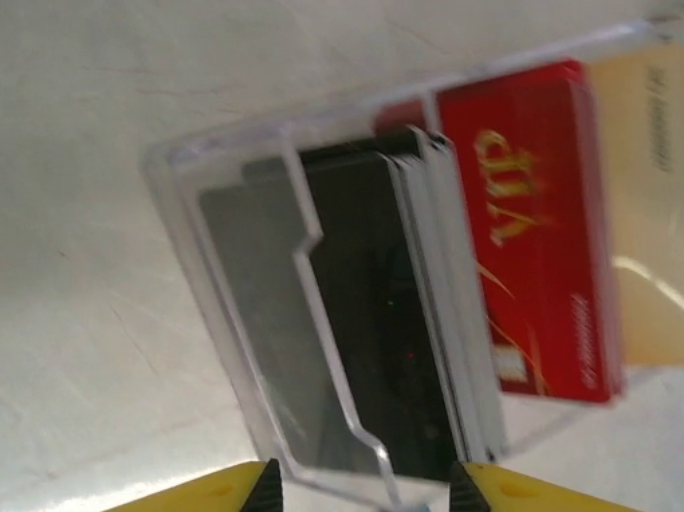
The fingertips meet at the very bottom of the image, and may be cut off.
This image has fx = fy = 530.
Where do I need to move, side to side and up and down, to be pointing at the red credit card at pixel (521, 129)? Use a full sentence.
Centering the claw on the red credit card at pixel (521, 129) means moving it 3.7 cm right and 5.2 cm up.
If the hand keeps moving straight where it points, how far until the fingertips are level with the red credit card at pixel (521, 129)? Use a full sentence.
Counting only the direction the gripper points, the red credit card at pixel (521, 129) is ahead of the jaw tips by 6.1 cm.
